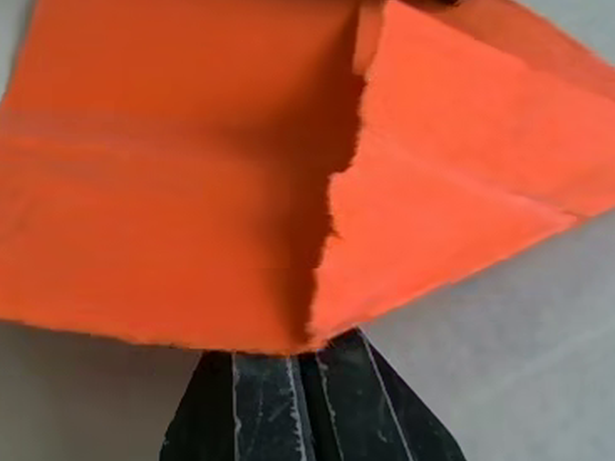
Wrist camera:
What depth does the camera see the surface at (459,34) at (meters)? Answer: Roughly 0.138 meters from the viewpoint.
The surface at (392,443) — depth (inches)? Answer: About 2.5 inches from the camera.
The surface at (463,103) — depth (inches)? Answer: Maybe 4.9 inches.
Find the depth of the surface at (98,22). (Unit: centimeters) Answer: Maybe 15.2 centimeters.
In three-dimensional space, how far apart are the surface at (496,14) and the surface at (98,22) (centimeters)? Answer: 9.1 centimeters
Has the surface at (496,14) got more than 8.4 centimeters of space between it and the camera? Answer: Yes.
